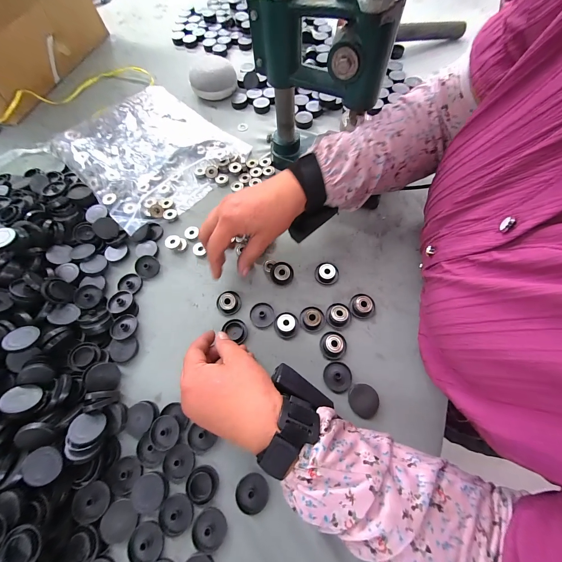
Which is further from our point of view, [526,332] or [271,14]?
[271,14]

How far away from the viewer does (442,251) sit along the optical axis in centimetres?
25.1

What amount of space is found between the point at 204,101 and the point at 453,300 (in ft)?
1.893

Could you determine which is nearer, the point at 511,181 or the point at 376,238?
the point at 511,181

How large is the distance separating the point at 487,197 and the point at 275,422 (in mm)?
255

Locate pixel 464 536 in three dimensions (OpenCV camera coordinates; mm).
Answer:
(135, 188, 189)

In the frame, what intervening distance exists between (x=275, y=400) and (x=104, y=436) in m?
0.200

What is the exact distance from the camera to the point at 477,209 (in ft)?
0.715

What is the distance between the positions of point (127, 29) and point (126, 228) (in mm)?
639

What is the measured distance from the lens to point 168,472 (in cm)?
27.4

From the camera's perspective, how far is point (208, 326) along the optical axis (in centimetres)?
33.7

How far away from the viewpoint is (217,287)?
0.362 meters

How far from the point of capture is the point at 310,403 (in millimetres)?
259

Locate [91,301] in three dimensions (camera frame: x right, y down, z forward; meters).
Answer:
(-0.254, 0.028, 0.344)

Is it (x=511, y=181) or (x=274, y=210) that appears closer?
(x=511, y=181)

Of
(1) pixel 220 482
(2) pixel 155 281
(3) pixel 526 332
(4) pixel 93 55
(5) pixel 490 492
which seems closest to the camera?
(3) pixel 526 332

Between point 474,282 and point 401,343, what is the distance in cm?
14.2

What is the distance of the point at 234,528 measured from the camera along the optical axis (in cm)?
25.3

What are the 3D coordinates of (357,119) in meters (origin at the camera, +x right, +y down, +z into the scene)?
(0.101, -0.213, 0.336)

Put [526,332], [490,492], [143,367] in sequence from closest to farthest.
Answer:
[526,332], [490,492], [143,367]

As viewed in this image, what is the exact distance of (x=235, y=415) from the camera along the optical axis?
0.712 feet

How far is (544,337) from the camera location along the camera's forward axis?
0.164 metres

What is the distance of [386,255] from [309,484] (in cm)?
29.1
